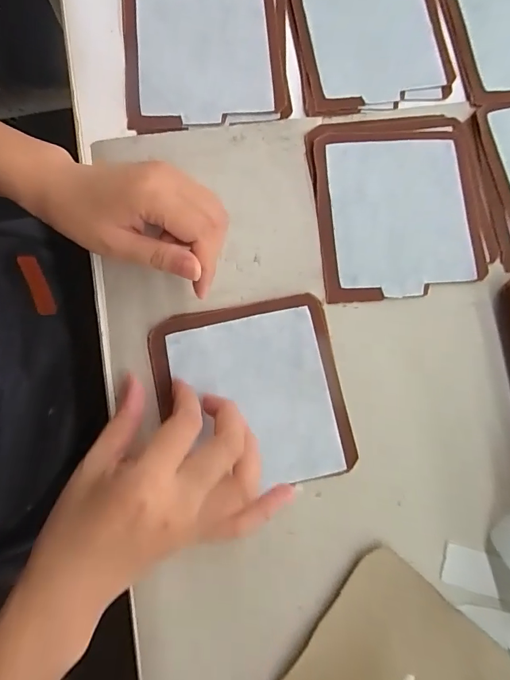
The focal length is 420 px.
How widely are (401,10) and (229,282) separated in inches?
10.68

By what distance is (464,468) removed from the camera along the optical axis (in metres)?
0.33

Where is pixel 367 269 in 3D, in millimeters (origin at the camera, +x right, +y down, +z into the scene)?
(85, -58, 322)

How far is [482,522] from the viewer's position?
334mm

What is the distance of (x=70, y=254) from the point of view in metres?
0.43

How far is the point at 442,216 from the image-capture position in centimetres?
32.8

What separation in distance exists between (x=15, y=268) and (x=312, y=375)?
0.959ft

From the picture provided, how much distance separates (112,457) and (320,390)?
14.5 cm

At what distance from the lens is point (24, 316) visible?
14.85 inches

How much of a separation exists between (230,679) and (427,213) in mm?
347

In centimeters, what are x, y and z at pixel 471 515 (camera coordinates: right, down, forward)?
(14.9, 11.6, 33.4)

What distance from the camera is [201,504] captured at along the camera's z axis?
253 millimetres

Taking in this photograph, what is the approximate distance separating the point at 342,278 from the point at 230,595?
0.743 feet

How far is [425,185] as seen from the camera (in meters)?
0.33

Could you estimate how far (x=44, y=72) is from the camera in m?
0.90

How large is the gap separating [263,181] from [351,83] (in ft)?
0.37

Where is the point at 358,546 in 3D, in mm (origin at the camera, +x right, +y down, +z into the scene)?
(68, 133, 324)

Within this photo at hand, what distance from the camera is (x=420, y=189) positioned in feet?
1.07
